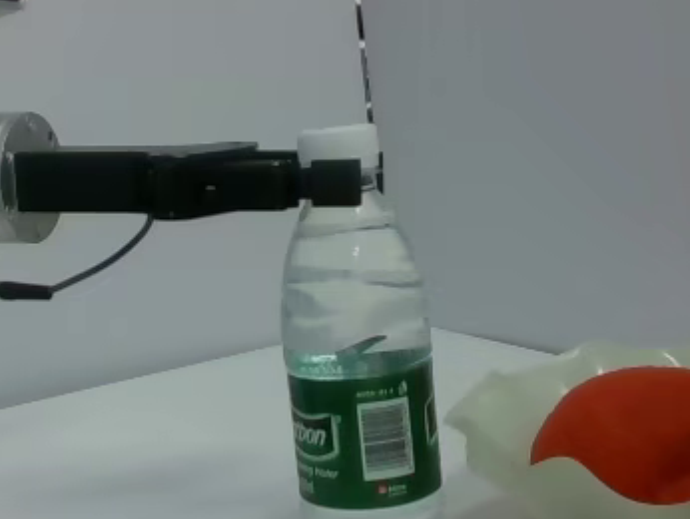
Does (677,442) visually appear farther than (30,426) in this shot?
No

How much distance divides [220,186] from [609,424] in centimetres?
18.8

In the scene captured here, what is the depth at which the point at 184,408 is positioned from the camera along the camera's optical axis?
817 millimetres

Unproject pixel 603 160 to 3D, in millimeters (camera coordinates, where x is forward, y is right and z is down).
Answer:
(781, 163, -62)

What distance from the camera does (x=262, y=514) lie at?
1.968ft

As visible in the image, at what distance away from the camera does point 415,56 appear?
933mm

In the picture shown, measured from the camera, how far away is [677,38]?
0.711m

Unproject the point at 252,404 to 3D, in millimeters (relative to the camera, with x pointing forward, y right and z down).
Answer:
(811, -63, 98)

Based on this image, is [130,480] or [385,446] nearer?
[385,446]

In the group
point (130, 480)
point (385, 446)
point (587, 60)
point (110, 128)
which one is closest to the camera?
point (385, 446)

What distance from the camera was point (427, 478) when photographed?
482 millimetres

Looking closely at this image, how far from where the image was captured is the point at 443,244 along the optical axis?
0.946 m

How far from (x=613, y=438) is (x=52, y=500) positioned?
319 mm

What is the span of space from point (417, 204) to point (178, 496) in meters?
0.397

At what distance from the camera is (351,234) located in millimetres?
473

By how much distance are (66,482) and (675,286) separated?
381mm

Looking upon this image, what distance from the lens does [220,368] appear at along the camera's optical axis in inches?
36.32

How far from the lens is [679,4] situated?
0.706 m

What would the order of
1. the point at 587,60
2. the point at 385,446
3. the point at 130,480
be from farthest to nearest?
the point at 587,60 → the point at 130,480 → the point at 385,446

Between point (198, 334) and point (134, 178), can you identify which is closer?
point (134, 178)

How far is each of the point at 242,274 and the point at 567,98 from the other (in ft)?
1.004

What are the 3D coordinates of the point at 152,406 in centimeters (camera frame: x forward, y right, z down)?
(83.2, -13.4, 10.2)

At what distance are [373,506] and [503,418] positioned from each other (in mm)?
109
